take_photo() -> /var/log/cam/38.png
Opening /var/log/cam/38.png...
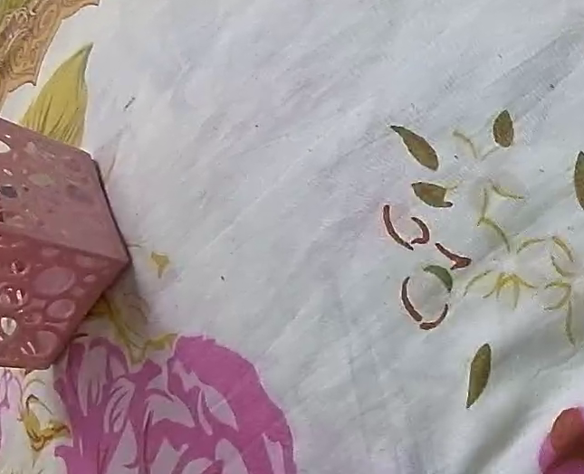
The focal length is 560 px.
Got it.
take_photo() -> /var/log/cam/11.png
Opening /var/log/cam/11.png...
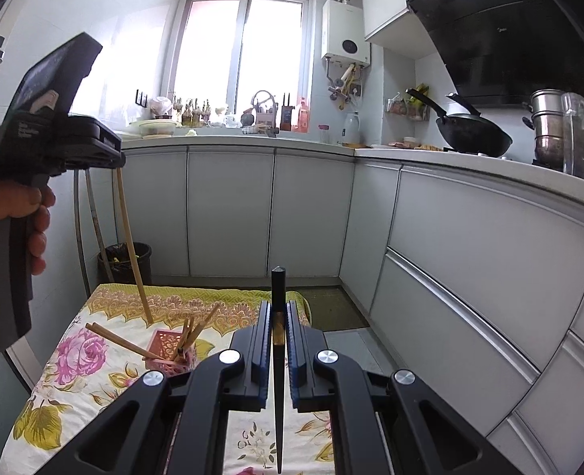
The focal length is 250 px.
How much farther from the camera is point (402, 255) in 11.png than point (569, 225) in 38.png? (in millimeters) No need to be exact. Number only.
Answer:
698
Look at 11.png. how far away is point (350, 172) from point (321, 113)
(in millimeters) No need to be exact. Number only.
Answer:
673
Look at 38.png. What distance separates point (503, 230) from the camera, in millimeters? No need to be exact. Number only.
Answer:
121
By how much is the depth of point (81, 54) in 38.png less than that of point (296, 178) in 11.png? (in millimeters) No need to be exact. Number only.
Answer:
869
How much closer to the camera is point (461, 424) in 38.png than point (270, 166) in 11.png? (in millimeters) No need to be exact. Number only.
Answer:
991
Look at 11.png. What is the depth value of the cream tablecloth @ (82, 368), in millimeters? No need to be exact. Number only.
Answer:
302
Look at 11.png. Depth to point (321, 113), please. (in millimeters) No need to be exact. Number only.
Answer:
1577
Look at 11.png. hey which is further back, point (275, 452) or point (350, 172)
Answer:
point (350, 172)
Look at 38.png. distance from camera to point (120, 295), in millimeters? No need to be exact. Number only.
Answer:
201
